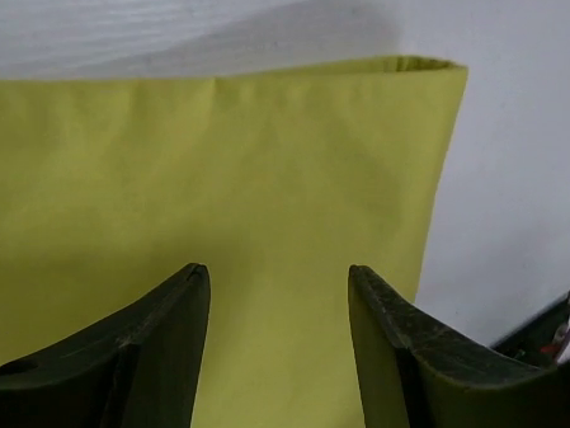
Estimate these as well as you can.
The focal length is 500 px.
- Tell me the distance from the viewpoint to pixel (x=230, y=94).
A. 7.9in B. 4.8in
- A
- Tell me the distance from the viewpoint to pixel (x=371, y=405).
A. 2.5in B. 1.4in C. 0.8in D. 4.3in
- D
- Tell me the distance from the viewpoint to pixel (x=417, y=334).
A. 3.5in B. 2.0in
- A
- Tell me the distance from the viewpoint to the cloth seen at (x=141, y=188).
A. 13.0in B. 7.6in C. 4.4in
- B
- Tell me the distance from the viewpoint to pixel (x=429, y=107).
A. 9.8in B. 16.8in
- A
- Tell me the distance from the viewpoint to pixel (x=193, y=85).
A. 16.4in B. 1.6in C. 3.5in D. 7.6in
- D
